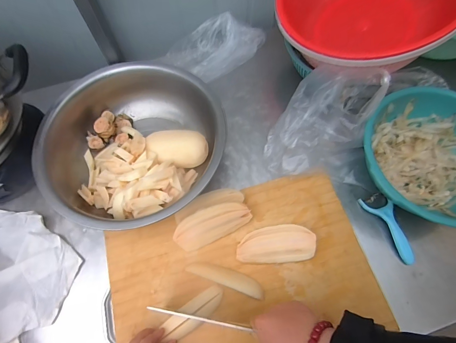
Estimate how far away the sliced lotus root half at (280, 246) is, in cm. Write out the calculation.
Endpoints: (237, 246), (316, 242)
True span ≈ 15.0 cm
Span in pixels = √((316 - 237)² + (246 - 242)²) = 79 px
Focal length ≈ 260 px
Depth = focal length · true span / span in pixels = 260 · 15.0 / 79 = 49.4 cm
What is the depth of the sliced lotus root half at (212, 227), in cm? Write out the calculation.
Endpoints: (175, 242), (247, 206)
True span ≈ 15.3 cm
Span in pixels = √((247 - 175)² + (242 - 206)²) = 80 px
Depth = focal length · true span / span in pixels = 260 · 15.3 / 80 = 49.7 cm
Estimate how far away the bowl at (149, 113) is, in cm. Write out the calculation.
Endpoints: (33, 145), (225, 145)
True span ≈ 40.5 cm
Span in pixels = 225 - 33 = 192 px
Depth = focal length · true span / span in pixels = 260 · 40.5 / 192 = 54.8 cm
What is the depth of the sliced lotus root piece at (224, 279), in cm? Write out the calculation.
Endpoints: (188, 265), (263, 295)
True span ≈ 14.8 cm
Span in pixels = √((263 - 188)² + (295 - 265)²) = 81 px
Depth = focal length · true span / span in pixels = 260 · 14.8 / 81 = 47.5 cm
